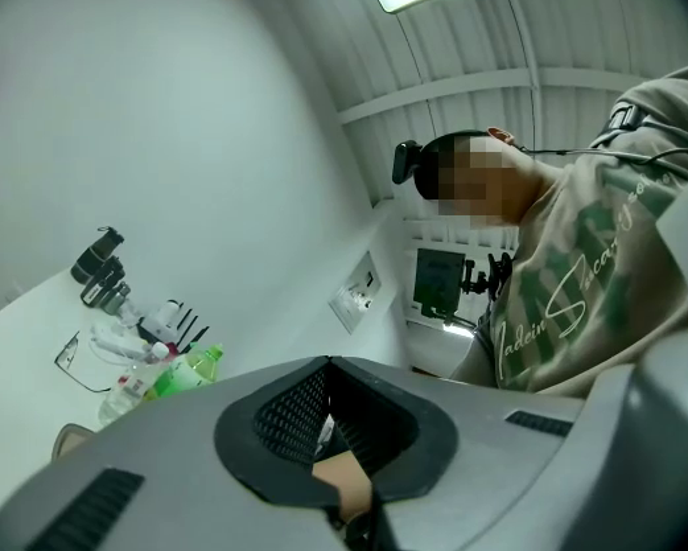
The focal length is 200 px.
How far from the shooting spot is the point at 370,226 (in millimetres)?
1808

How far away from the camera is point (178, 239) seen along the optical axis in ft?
2.572

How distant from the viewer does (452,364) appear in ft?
11.391

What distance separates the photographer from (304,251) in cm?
140.3

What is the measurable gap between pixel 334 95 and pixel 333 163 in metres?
0.655

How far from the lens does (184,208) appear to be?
0.770 metres

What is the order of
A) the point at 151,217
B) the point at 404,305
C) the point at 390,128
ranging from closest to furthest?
the point at 151,217 < the point at 390,128 < the point at 404,305

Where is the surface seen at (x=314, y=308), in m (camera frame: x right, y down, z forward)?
(-0.197, 0.228, 1.349)

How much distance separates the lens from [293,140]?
3.785 ft

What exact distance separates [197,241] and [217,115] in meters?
0.694

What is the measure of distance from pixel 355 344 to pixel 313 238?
1021 mm

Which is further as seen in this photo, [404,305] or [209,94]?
[404,305]

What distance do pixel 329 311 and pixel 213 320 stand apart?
2.550 ft

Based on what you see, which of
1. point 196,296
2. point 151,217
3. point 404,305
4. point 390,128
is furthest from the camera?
point 404,305

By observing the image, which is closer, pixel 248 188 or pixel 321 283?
pixel 248 188

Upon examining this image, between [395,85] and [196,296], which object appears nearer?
[196,296]

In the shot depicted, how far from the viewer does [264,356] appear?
1.179 metres

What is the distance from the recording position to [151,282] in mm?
712

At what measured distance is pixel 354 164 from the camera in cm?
167.0

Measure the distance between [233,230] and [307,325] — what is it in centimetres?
75.8

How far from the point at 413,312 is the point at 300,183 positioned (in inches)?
115.36

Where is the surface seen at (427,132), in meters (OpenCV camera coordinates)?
(0.688, -1.124, 1.325)

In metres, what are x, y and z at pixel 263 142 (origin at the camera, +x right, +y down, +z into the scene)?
(-0.478, -0.808, 0.998)
